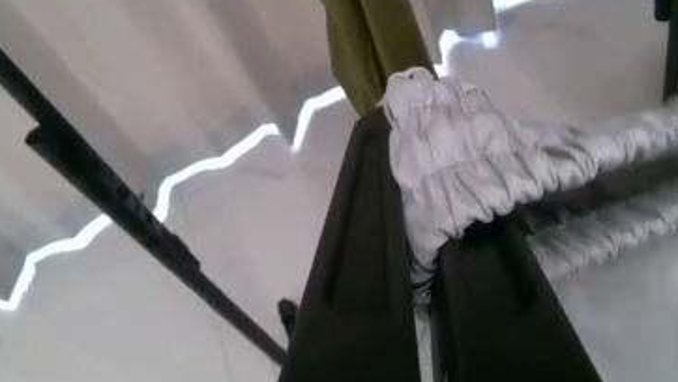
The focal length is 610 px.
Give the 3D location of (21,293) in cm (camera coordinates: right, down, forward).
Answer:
(-77.8, 24.8, 152.2)

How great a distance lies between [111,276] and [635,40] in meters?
1.342

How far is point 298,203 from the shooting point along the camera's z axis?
1.403m

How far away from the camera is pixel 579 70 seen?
135.5 centimetres

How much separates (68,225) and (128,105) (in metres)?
0.381

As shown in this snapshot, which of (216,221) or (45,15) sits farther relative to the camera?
(216,221)

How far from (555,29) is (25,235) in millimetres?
1414

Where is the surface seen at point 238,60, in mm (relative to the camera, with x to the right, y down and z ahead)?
(-232, -305, 1403)

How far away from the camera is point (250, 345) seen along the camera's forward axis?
1.224 m

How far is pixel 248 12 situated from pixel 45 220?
0.731 m

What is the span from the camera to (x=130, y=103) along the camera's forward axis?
1.401 meters

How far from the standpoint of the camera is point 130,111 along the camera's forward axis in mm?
1415

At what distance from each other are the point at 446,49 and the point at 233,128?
0.583 meters

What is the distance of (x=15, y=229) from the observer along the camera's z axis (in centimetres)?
151.0

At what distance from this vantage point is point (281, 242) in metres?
1.347

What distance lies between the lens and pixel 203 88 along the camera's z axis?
1.447 m

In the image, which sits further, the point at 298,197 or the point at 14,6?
the point at 298,197

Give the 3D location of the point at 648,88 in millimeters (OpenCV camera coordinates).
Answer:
(660, -217, 1257)

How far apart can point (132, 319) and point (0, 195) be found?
0.437m

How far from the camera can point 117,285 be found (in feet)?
4.717
